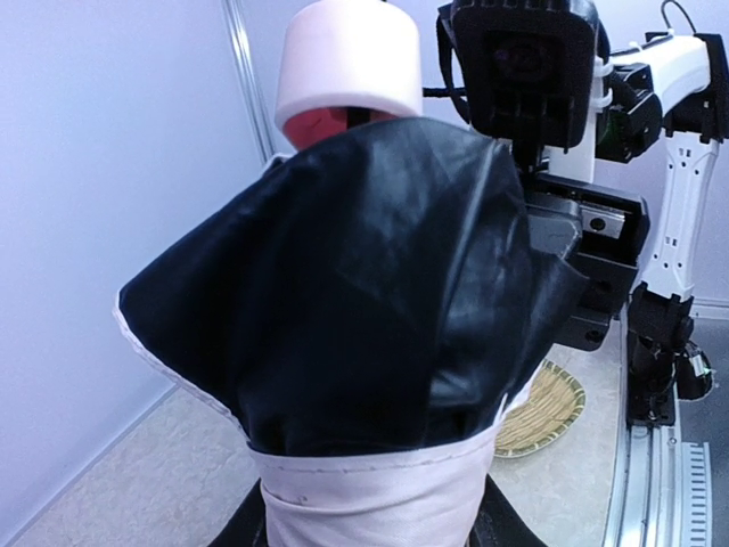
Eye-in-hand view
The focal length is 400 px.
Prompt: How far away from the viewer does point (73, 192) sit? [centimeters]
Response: 52

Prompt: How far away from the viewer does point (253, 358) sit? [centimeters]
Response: 6

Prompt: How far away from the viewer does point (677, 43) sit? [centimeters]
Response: 23

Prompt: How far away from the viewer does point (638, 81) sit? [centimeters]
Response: 20

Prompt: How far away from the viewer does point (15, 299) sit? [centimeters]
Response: 44

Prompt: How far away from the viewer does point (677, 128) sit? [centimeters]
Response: 34

